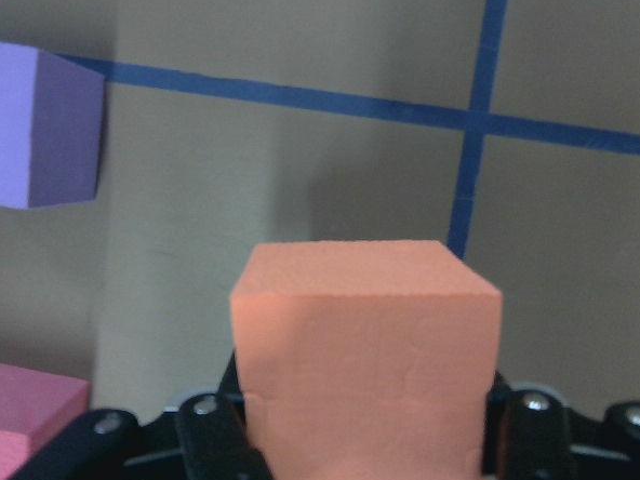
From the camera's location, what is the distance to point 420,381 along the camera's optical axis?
0.114 m

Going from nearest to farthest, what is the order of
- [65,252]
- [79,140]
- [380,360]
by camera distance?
1. [380,360]
2. [79,140]
3. [65,252]

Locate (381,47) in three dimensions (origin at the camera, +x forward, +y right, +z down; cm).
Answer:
(23.5, 2.9, -9.0)

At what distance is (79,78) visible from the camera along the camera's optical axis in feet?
0.707

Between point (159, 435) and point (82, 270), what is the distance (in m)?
0.169

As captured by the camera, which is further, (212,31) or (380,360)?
(212,31)

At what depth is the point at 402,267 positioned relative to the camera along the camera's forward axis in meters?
0.130

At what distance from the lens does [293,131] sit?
239mm

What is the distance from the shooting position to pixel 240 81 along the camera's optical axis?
0.237 metres

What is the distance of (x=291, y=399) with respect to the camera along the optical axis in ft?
0.376

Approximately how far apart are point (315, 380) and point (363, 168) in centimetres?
14.5

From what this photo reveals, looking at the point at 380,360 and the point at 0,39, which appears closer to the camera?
the point at 380,360

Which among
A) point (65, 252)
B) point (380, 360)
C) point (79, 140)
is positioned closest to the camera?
point (380, 360)

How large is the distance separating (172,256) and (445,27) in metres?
0.171

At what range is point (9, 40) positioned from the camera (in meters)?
0.238

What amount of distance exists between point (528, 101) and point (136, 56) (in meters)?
0.186

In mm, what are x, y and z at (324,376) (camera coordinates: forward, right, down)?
(114, 1, 31)

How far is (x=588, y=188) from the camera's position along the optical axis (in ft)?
0.790

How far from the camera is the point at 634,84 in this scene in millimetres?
235

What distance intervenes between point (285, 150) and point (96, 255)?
10.8cm

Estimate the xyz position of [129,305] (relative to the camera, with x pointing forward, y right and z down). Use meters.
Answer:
(0.251, -0.096, 0.033)

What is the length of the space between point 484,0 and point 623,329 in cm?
17.2

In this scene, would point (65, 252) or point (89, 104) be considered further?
point (65, 252)
